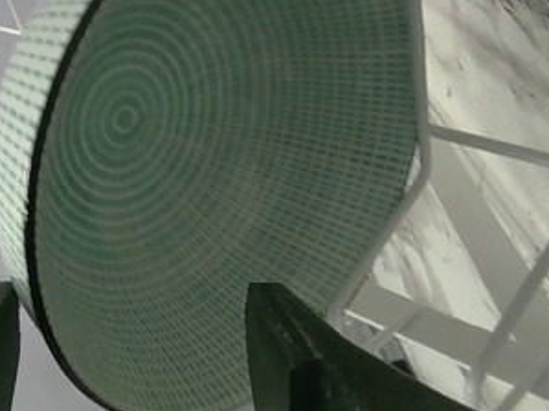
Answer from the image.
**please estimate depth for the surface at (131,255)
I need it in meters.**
approx. 0.168 meters

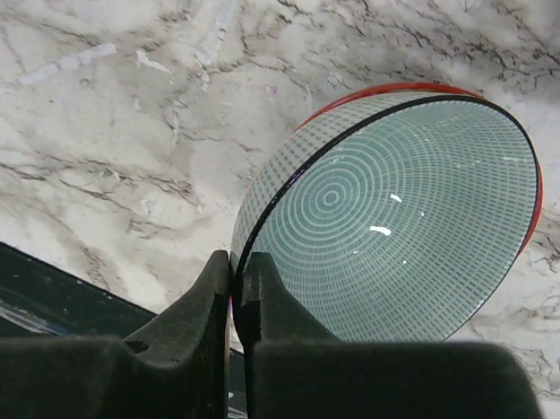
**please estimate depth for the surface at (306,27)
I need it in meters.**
approx. 0.214 meters

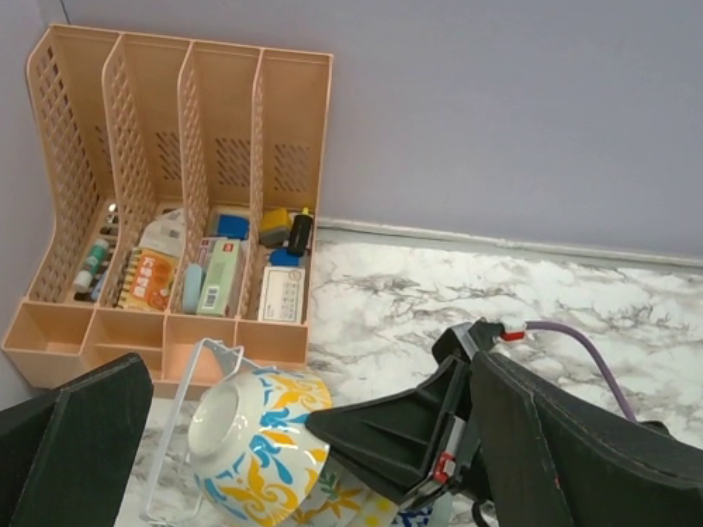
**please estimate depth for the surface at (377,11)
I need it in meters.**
approx. 0.627 meters

